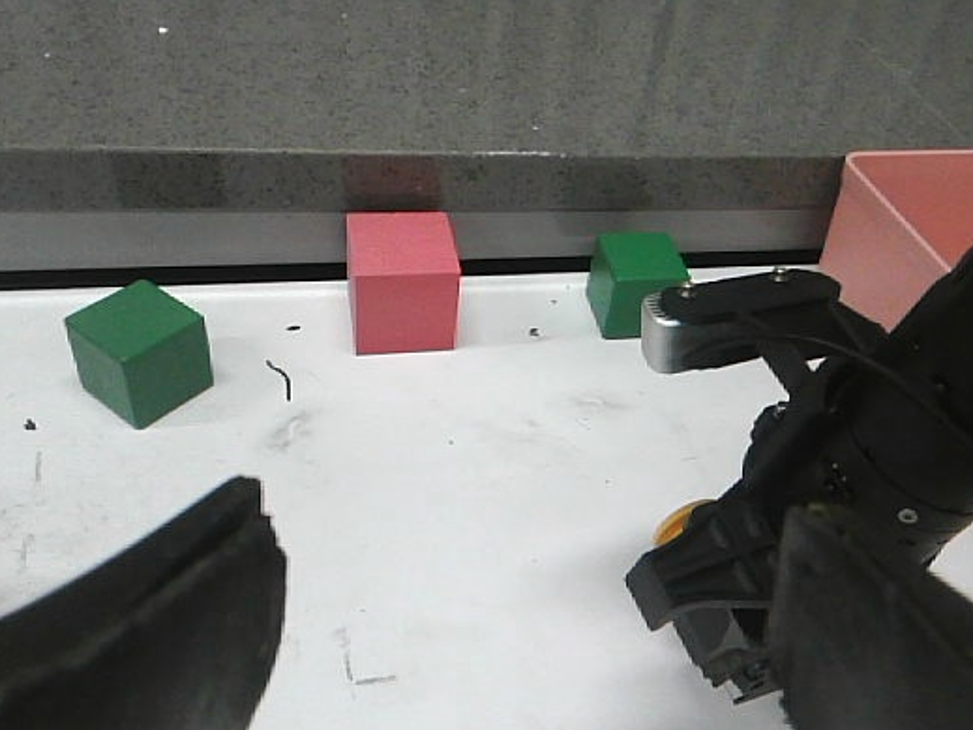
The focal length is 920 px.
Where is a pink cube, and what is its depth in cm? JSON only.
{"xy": [402, 254], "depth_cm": 52.1}
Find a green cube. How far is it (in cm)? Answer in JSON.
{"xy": [139, 344], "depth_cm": 45.7}
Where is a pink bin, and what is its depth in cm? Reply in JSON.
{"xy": [889, 190], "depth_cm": 61.2}
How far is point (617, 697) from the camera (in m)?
0.402
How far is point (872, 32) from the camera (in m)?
0.780
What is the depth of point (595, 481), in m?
0.493
